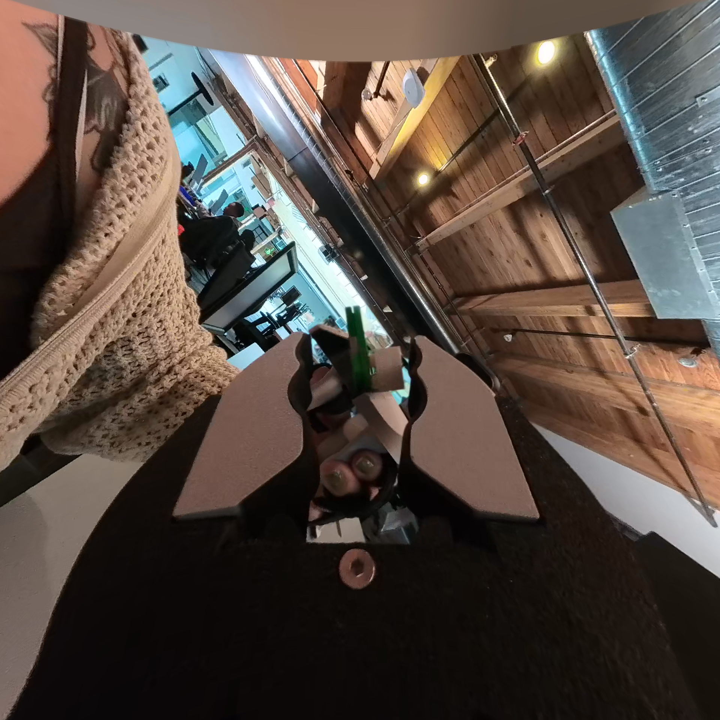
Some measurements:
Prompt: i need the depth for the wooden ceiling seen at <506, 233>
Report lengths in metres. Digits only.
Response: 3.51

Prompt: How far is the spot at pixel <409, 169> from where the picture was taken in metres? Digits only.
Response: 4.25

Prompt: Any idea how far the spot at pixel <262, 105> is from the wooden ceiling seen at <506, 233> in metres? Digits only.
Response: 3.76

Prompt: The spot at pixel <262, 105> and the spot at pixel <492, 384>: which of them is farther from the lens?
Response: spot at pixel <262, 105>

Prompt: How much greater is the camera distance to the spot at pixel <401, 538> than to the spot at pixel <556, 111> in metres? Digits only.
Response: 2.29

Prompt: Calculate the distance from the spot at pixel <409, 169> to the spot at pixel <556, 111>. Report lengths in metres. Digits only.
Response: 2.28

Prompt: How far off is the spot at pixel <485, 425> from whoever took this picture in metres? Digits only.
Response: 0.08

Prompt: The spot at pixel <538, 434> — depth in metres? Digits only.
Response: 0.08

